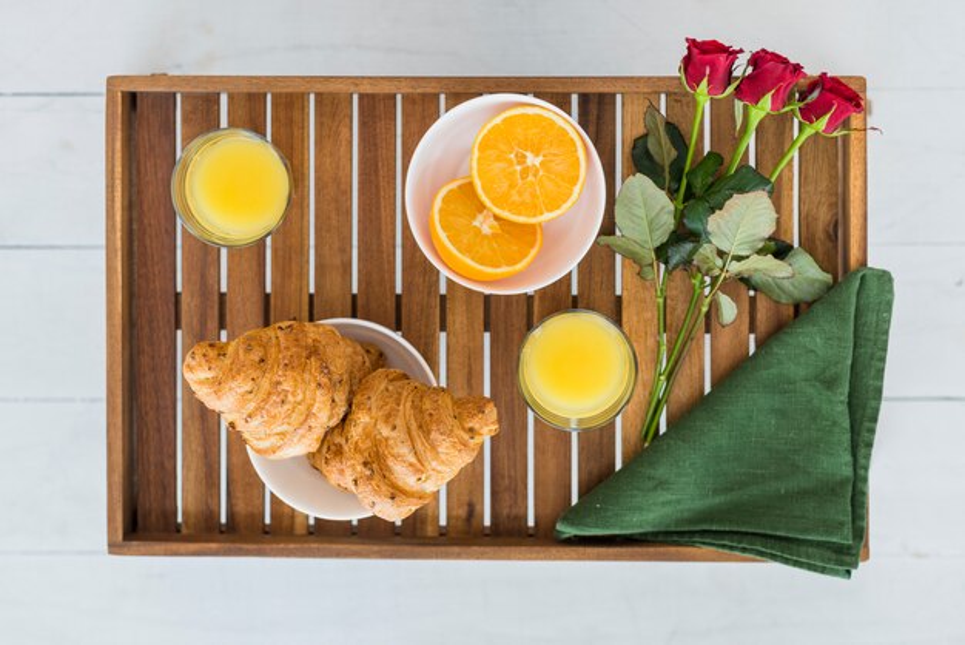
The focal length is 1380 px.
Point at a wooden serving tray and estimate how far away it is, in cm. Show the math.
Location: (427, 309)
Edge pixels: (113, 340), (865, 253)
Apparent size = sqrt((865 - 113)^2 + (340 - 253)^2) = 757 px
Real size: about 52.9 cm
Distance from the camera = focal length * real size / apparent size = 1380 * 52.9 / 757 = 96.4 cm
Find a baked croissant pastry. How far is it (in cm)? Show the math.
Location: (281, 383)
Edge pixels: (193, 389), (381, 363)
Apparent size = sqrt((381 - 193)^2 + (389 - 363)^2) = 190 px
Real size: about 11.9 cm
Distance from the camera = focal length * real size / apparent size = 1380 * 11.9 / 190 = 86.4 cm
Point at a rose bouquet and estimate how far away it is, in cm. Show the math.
Location: (719, 199)
Edge pixels: (645, 443), (768, 51)
Apparent size = sqrt((768 - 645)^2 + (443 - 51)^2) = 411 px
Real size: about 27.4 cm
Distance from the camera = focal length * real size / apparent size = 1380 * 27.4 / 411 = 92.0 cm
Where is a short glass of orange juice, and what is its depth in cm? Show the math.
Location: (577, 369)
Edge pixels: (572, 429), (581, 309)
Apparent size = sqrt((581 - 572)^2 + (429 - 309)^2) = 120 px
Real size: about 8.2 cm
Distance from the camera = focal length * real size / apparent size = 1380 * 8.2 / 120 = 94.3 cm
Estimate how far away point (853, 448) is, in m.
0.94
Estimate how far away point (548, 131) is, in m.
0.90
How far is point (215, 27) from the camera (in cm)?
113.6
